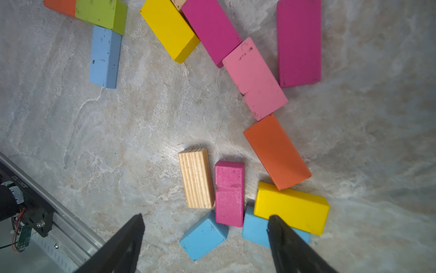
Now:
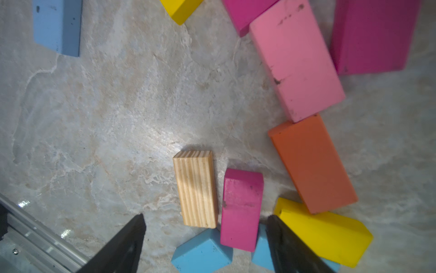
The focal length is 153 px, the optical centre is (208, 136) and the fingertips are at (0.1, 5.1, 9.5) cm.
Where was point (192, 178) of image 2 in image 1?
[192, 168]
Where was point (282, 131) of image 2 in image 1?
[250, 127]
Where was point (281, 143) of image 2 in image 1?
[250, 136]
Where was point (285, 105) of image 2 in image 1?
[250, 110]
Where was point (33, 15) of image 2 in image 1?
[90, 65]
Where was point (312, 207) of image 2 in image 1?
[279, 184]
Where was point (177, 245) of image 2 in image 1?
[184, 231]
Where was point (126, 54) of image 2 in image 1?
[146, 84]
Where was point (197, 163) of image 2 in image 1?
[195, 156]
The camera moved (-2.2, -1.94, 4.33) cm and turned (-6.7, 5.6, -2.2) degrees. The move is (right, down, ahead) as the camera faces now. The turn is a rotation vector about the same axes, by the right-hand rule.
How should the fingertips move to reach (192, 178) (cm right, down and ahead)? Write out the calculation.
Same point in image 1: (192, 168)
Lens distortion: small
Corrected for the turn = (192, 168) rotated by (6.7, -5.6, 2.2) degrees = (176, 149)
Disparity in y = 149 − 178 = -29 px
Pixels from centre = 149 − 136 = 13 px
Depth = (focal length × move down − pixels from centre × move ahead) ÷ disparity = (153 × (-1.94) − 13 × 4.33) ÷ (-29) = (-296.82 − 56.29) ÷ (-29) = -353.11 ÷ (-29) = 12.2 cm
Right of the camera ≈ -1.3 cm
Down from the camera ≈ 3.1 cm
From the fingertips = (right, down, depth) − fingertips = (-1.3, 3.1, 12.2) − (0.1, 5.1, 9.5) = (-1.4, -2.0, 2.7) cm
Would closing now pinch that exact spot? no
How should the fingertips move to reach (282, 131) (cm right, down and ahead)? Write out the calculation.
Same point in image 1: (250, 127)
Lens distortion: small
Corrected for the turn = (250, 127) rotated by (6.7, -5.6, 2.2) degrees = (235, 111)
Disparity in x = 235 − 282 = -47 px
Pixels from centre = 235 − 208 = 27 px
Depth = (focal length × move right − pixels from centre × move ahead) ÷ disparity = (153 × (-2.2) − 27 × 4.33) ÷ (-47) = (-336.6 − 116.91) ÷ (-47) = -453.51 ÷ (-47) = 9.6 cm
Right of the camera = (x − centre x) × depth ÷ focal length = (282 − 208) × 9.6 ÷ 153 = 4.6 cm
Down from the camera = (y − centre y) × depth ÷ focal length = (131 − 136) × 9.6 ÷ 153 = -0.3 cm
From the fingertips = (right, down, depth) − fingertips = (4.6, -0.3, 9.6) − (0.1, 5.1, 9.5) = (4.5, -5.4, 0.1) cm
Would closing now pinch that exact spot? no
